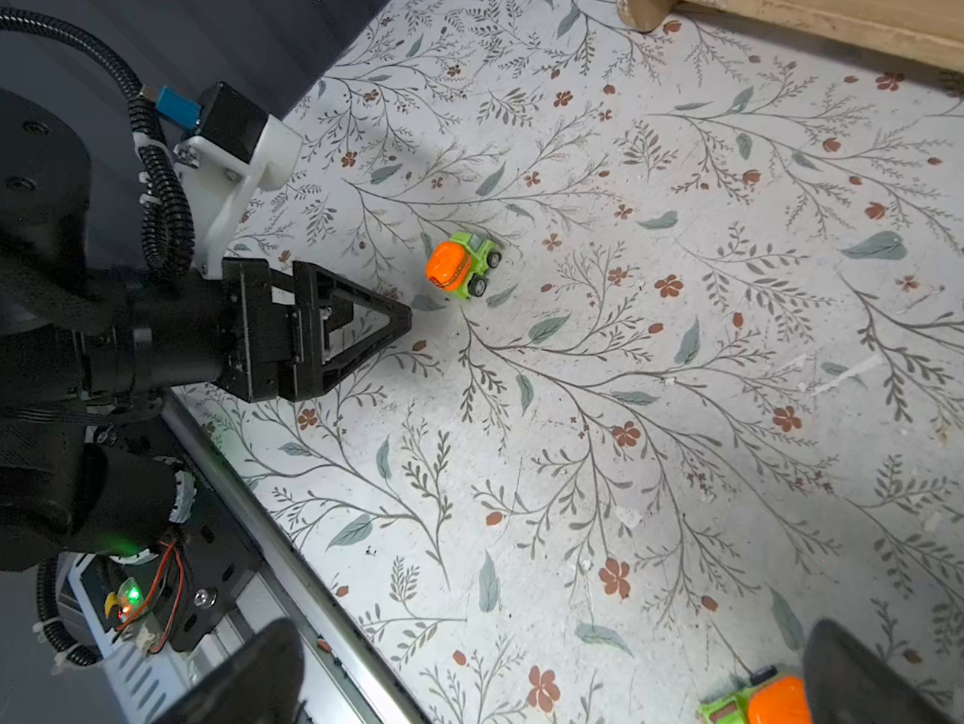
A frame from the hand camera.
gripper tip distance to the orange-topped car seen at (462,262):
28cm
